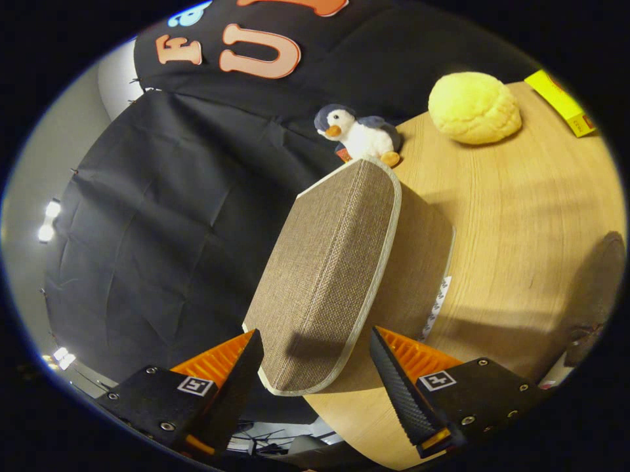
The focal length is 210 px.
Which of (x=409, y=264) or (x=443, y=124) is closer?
(x=409, y=264)

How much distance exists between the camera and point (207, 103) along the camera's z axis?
78.7 cm

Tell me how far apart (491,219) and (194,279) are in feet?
3.241

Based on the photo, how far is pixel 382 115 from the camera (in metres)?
0.634

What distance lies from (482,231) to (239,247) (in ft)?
2.857

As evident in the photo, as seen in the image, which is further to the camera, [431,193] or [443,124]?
[431,193]

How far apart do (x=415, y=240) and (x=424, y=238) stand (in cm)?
2.0

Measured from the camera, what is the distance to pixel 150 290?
723 mm

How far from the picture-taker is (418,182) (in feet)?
1.227

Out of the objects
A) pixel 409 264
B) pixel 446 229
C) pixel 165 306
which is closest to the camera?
pixel 409 264

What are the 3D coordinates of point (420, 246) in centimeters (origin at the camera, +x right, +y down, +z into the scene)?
(11.7, 1.3, 21.7)

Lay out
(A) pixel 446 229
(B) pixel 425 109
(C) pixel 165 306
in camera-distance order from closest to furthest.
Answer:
(A) pixel 446 229
(B) pixel 425 109
(C) pixel 165 306

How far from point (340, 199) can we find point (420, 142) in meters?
0.381

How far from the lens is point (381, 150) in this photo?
1.461ft

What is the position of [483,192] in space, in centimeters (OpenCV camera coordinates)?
(24.2, -7.6, 23.5)

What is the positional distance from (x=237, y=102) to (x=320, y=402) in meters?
1.266

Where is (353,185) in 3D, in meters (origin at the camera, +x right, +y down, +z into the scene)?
(0.032, -0.048, 0.174)

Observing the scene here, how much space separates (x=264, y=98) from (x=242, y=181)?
1.512 feet

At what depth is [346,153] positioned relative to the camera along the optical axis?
0.520m

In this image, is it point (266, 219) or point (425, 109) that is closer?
point (425, 109)

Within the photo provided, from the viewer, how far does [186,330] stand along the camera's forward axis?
0.740m

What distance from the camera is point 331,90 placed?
23.33 inches

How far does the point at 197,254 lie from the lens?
834 millimetres
